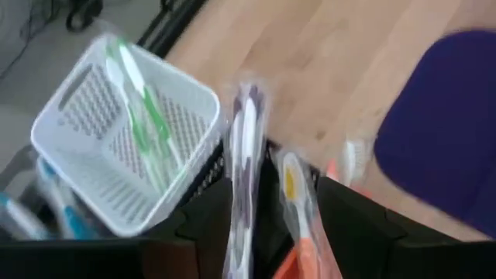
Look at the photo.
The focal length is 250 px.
Report fingertip-to-purple-and-white toothbrush at pixel (244, 151) range. A rough figure will do. Say it as you would aloud.
Answer: Ten centimetres.
